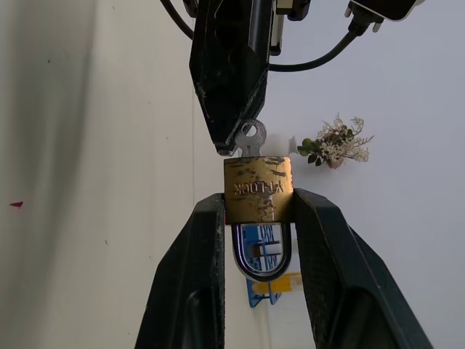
Set the gripper width for the brass padlock: how wide is it? In cm, please. Format: JSON
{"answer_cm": 2.4}
What is the depth value of the brass padlock? In cm, please. Format: JSON
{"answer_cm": 9.8}
